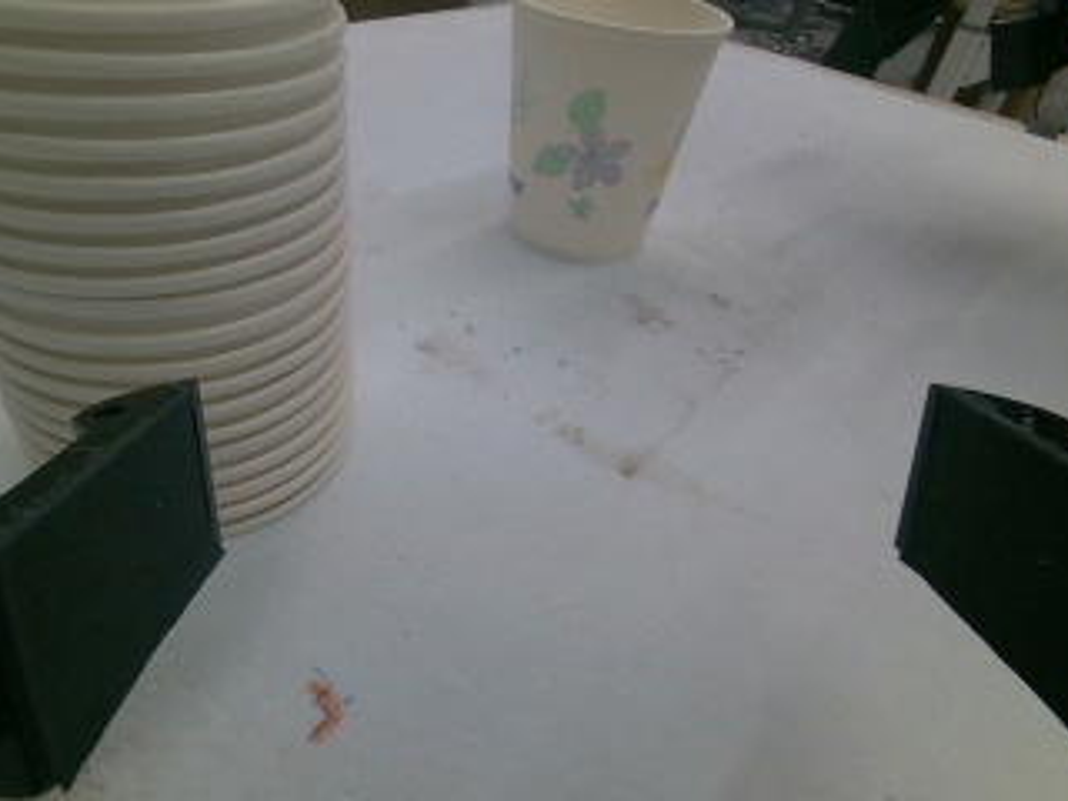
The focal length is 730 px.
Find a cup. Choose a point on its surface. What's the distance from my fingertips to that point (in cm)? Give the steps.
Where the fingertips would meet: at (552, 448), depth: about 11.4 cm
Cup: at (612, 65), depth: about 21.8 cm
Forward = object depth - fingertip depth = 21.8 - 11.4 = 10.4 cm
Right of the fingertips: about 2.7 cm
Down from the fingertips: about -10.9 cm
Total distance = sqrt(forward^2 + right^2 + down^2) = sqrt(10.4^2 + 2.7^2 + (-10.9)^2) = 15.3 cm
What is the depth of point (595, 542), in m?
0.163
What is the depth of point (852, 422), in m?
0.210
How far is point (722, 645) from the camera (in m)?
0.146
